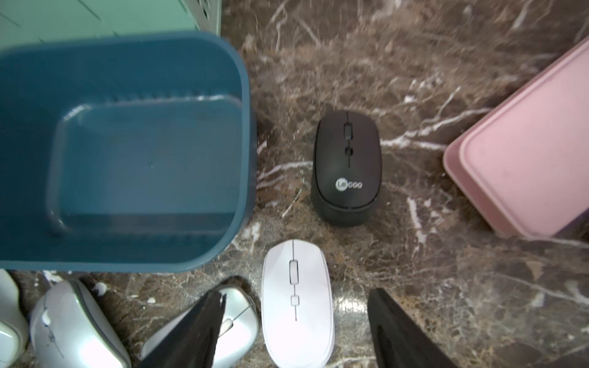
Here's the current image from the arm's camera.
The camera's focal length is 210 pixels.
**left/right + up/down from the gripper axis to the black mouse at (346,151)
[A] 44mm left; 34mm down [B] 44mm right; 34mm down [C] 44mm left; 34mm up [D] 44mm right; 34mm up**
[D] 44mm right; 34mm up

**left/right + up/down from the gripper axis to the white mouse at (297,303)
[A] 3mm right; 64mm up [B] 3mm right; 64mm down**
[B] 3mm right; 64mm down

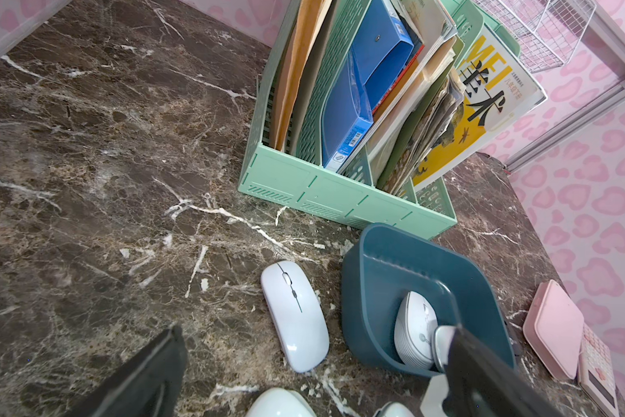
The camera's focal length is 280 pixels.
**left/right + up/down from the gripper axis to the domed white mouse at (400,415)
[A] 78mm left; 193mm down [B] 78mm right; 193mm up [C] 78mm right; 193mm down [D] 78mm left; 193mm up**
[C] 78mm right; 193mm down

